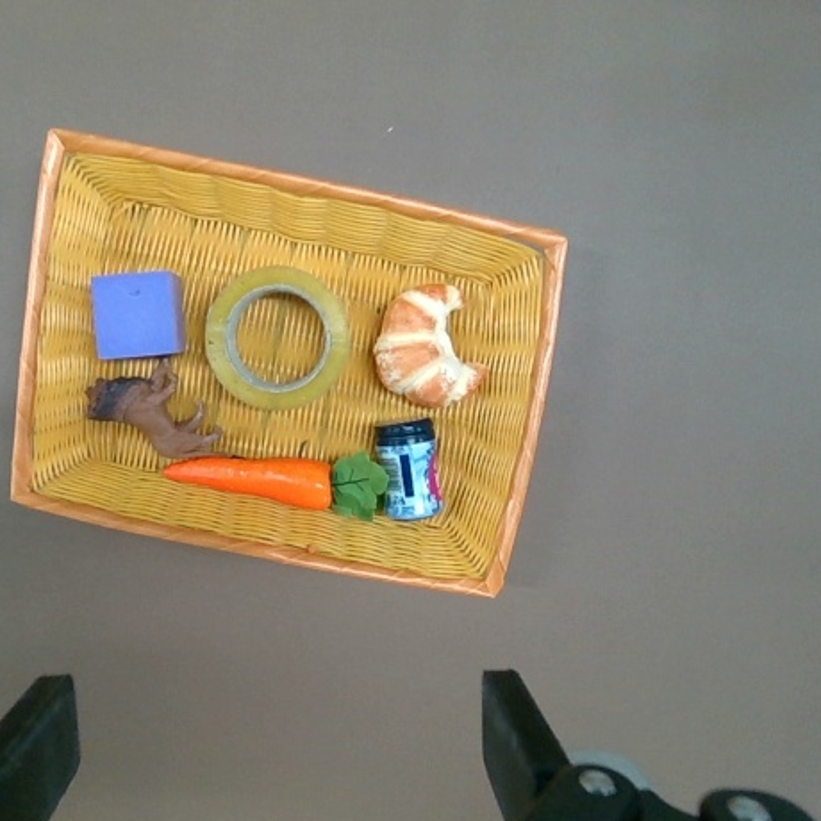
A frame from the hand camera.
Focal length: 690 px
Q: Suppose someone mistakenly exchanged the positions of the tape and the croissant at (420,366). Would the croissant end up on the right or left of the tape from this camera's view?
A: left
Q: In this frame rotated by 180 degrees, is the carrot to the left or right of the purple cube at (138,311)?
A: left
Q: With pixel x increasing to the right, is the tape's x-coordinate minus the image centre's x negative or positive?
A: negative
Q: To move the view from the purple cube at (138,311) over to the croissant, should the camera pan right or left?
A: right
